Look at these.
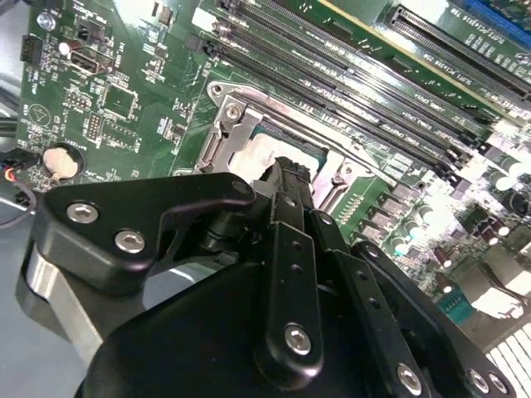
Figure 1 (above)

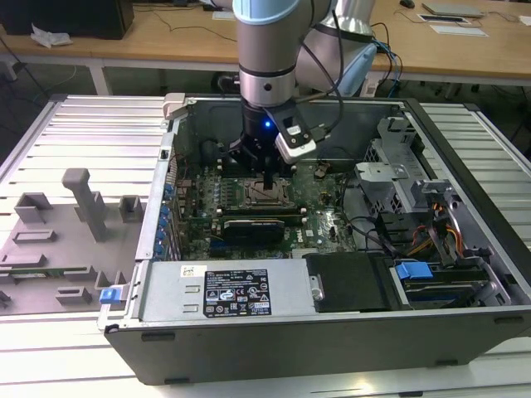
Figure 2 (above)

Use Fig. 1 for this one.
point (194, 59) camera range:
163 mm
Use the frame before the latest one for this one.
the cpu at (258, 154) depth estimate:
177 mm
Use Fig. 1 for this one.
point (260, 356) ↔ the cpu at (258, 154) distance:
128 mm
